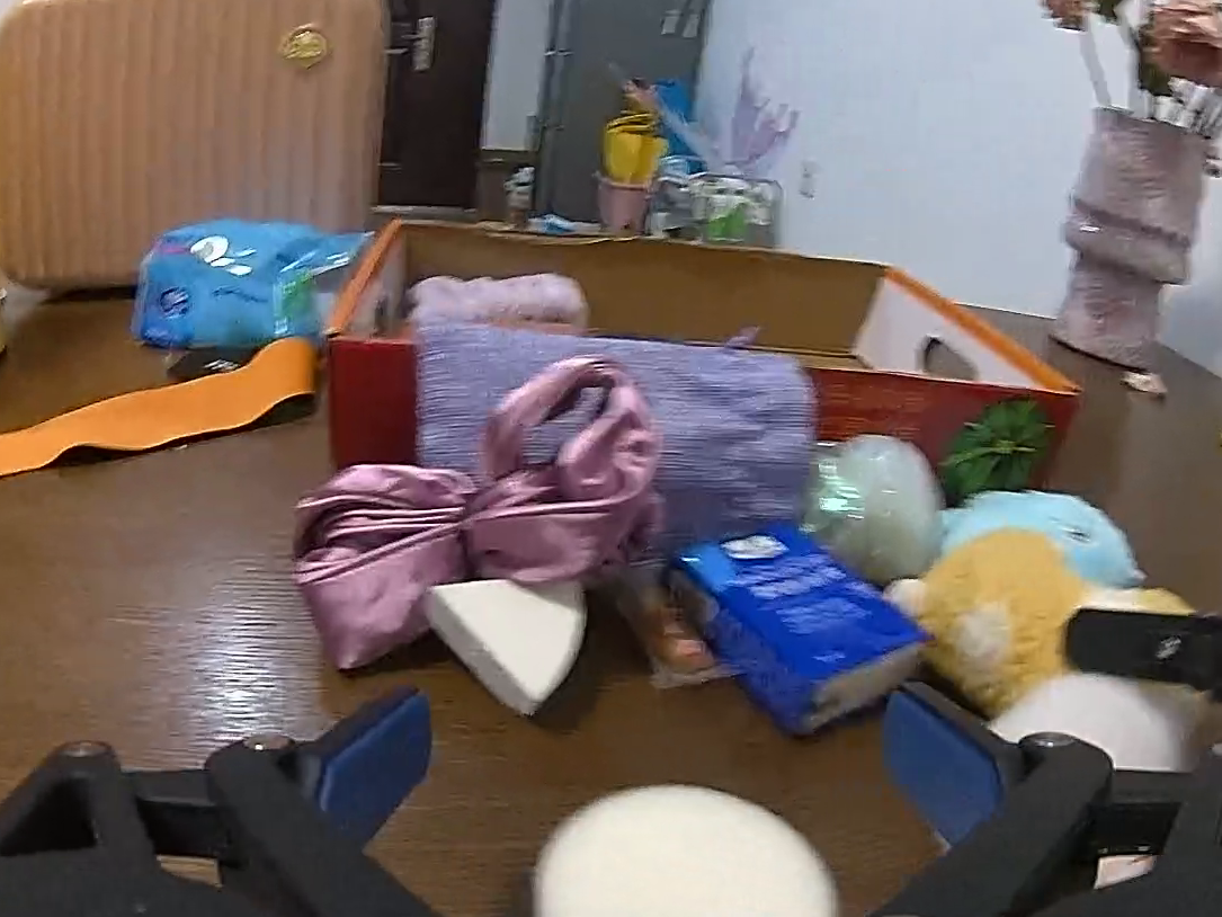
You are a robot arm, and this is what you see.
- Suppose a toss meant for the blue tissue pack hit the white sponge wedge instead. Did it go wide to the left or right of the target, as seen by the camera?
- Left.
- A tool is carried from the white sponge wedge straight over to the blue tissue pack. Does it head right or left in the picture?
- Right.
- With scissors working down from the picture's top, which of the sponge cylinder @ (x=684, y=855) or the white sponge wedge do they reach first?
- The white sponge wedge.
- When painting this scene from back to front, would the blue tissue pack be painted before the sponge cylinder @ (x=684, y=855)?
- Yes.
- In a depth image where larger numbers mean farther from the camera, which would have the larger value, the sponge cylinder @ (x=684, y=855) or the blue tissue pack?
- The blue tissue pack.
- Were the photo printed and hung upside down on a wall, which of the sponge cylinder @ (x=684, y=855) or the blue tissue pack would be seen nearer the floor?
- The blue tissue pack.
